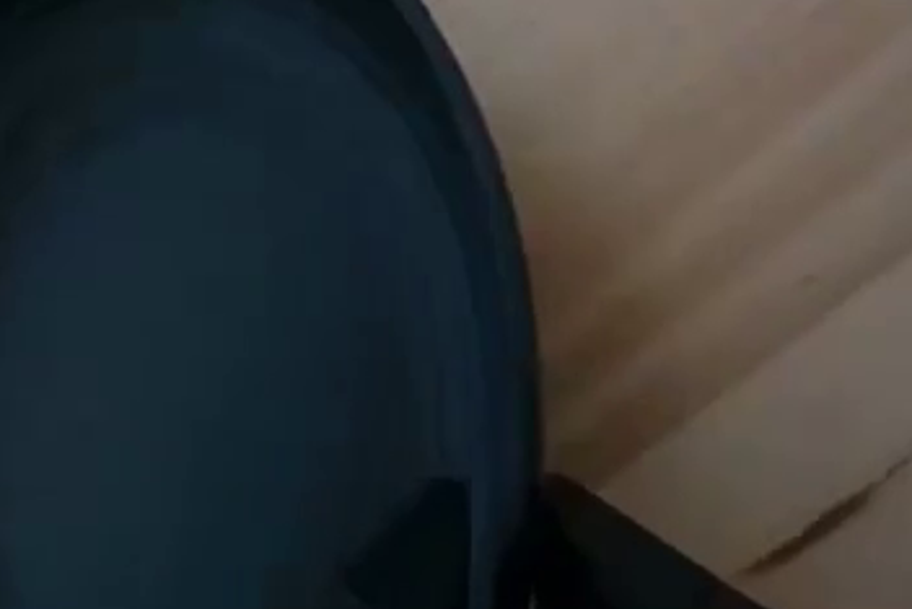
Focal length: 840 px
**Question:** the 3d offset from hand to the black plate at (120,345) in hand frame
Give it in inches.
**Answer:** Left 2.8 inches, up 0.2 inches, forward 2.2 inches.

